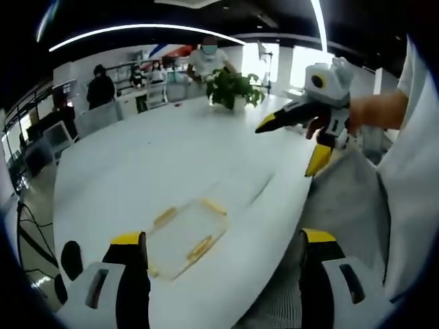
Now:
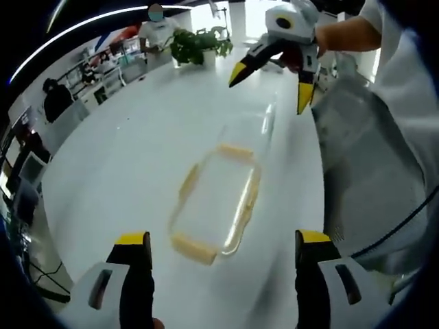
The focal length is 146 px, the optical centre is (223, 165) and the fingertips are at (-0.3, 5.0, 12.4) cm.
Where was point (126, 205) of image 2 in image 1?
[119, 212]
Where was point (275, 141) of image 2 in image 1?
[254, 208]
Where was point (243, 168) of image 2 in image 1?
[211, 223]
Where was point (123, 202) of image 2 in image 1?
[118, 208]
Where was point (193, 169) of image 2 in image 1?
[169, 210]
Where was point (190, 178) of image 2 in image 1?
[165, 215]
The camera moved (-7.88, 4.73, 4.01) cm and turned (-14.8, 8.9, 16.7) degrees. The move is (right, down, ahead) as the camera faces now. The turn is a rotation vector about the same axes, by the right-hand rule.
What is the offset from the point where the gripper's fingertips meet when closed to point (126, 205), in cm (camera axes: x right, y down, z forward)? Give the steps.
In image 1: (119, 212)
Lens distortion: too large to triangulate
Depth ≈ 22.4 cm
Right of the camera ≈ -18.3 cm
Down from the camera ≈ 7.6 cm
From the fingertips = (right, down, depth) - fingertips = (-18.3, 7.6, 22.4) - (-0.3, 5.0, 12.4) = (-18.0, 2.6, 10.0) cm
Is that point where the fingertips would close? no
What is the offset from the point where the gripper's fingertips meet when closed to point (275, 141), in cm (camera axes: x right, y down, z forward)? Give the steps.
In image 1: (254, 208)
Lens distortion: small
With the camera's turn undone = (254, 208) rotated by (14.8, -8.9, -16.7) degrees = (235, 162)
Parallax in x = 235 - 275 = -40 px
Pixels from centre = 235 - 223 = 12 px
Depth = (focal length × move right - pixels from centre × move ahead) / parallax = (146 × (-7.88) - 12 × 4.01) / (-40) = (-1150.48 - 48.12) / (-40) = -1198.6 / (-40) = 30.0 cm
Right of the camera ≈ 11.3 cm
Down from the camera ≈ -5.1 cm
From the fingertips = (right, down, depth) - fingertips = (11.3, -5.1, 30.0) - (-0.3, 5.0, 12.4) = (11.6, -10.1, 17.6) cm
Is that point where the fingertips would close? no
